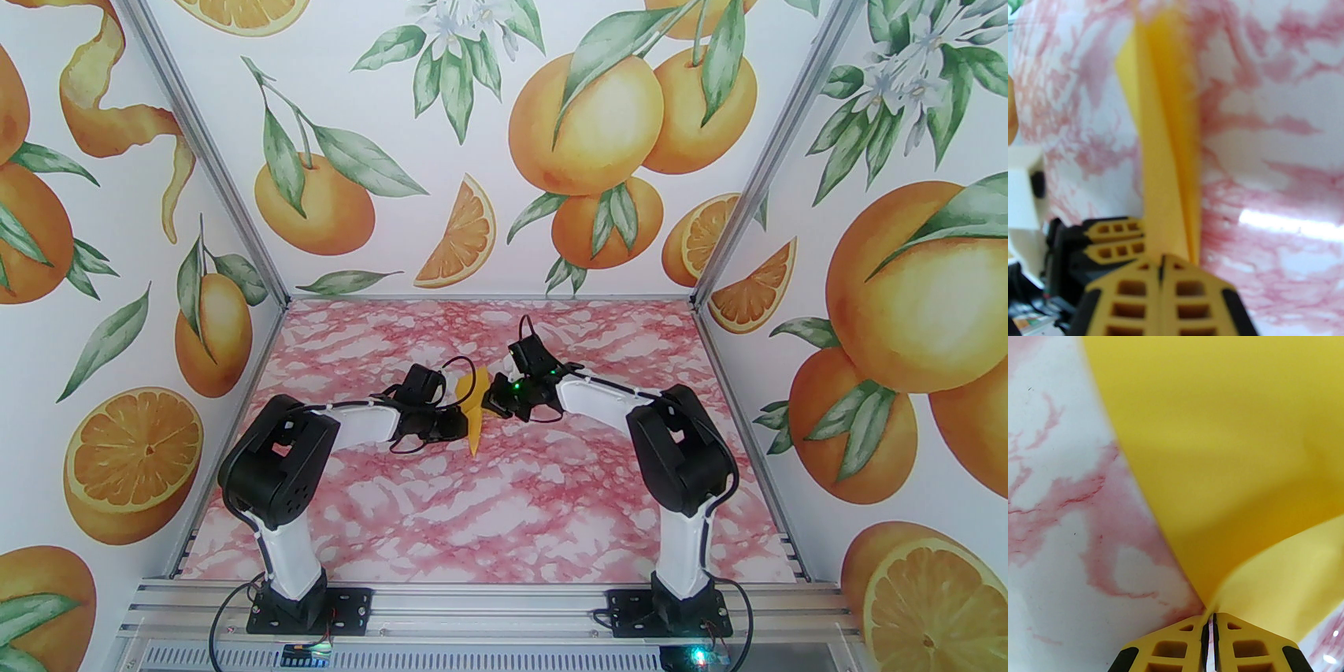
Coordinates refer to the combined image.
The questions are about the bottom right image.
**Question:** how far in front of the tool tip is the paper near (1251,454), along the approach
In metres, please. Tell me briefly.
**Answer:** The paper near (1251,454) is 0.017 m ahead.

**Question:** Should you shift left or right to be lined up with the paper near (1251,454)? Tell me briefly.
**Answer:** I'd say right.

